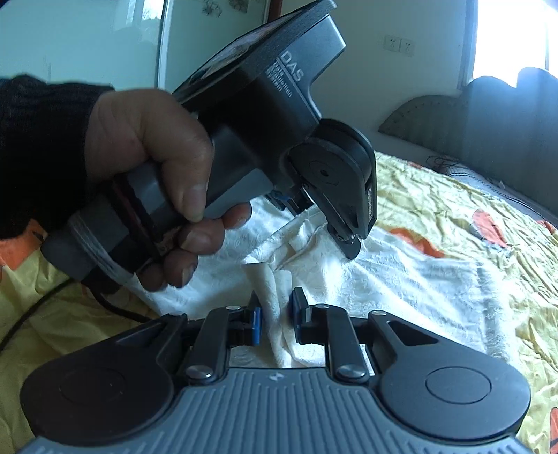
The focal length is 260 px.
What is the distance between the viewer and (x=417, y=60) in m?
1.041

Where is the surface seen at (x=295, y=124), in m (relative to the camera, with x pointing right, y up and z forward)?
(0.008, 0.043, 0.097)

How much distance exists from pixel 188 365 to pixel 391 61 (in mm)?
1582

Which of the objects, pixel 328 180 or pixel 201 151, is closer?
pixel 201 151

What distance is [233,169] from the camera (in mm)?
114

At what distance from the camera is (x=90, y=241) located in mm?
87

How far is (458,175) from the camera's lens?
2.805 ft

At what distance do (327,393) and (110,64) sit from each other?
3.368ft

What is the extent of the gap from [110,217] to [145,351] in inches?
2.31

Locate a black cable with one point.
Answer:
(33, 308)

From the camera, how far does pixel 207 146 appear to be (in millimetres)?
95

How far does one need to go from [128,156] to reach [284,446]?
106 millimetres

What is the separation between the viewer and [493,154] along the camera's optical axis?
0.984 metres

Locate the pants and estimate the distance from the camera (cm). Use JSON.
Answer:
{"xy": [401, 279], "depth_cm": 18.9}

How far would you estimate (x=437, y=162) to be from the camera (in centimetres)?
110.6

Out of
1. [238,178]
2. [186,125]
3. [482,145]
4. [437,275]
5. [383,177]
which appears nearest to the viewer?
[186,125]

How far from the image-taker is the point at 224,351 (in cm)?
6.6

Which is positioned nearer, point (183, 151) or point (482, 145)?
point (183, 151)

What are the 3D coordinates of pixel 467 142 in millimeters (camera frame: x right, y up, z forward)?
(1011, 478, 1046)
